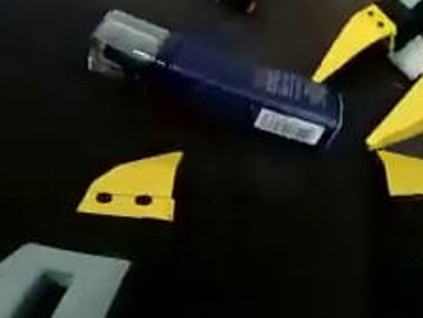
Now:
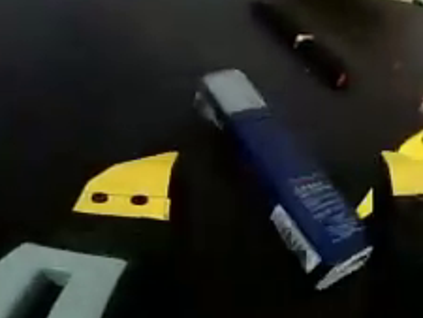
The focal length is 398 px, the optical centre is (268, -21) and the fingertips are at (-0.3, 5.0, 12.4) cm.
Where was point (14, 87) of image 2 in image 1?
out of view
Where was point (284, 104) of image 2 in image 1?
[197, 33]
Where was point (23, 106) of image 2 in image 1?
out of view
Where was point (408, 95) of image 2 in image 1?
[328, 25]
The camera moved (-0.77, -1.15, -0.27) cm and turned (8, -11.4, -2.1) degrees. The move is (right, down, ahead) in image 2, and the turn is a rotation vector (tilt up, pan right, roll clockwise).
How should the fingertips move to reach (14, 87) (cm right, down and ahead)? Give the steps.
Match in image 1: out of view, so can't triangulate
Depth by eye ≈ 17.0 cm
Right of the camera ≈ -13.2 cm
Down from the camera ≈ 5.6 cm
From the fingertips = (right, down, depth) - fingertips = (-13.2, 5.6, 17.0) - (-0.3, 5.0, 12.4) = (-12.9, 0.6, 4.6) cm
Between the fingers? no
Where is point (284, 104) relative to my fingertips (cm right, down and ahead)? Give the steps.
Match in image 1: (197, 33)
Lens distortion: too large to triangulate
Depth by eye ≈ 23.9 cm
Right of the camera ≈ 1.0 cm
Down from the camera ≈ 7.8 cm
From the fingertips = (right, down, depth) - fingertips = (1.0, 7.8, 23.9) - (-0.3, 5.0, 12.4) = (1.3, 2.8, 11.5) cm
Between the fingers? no
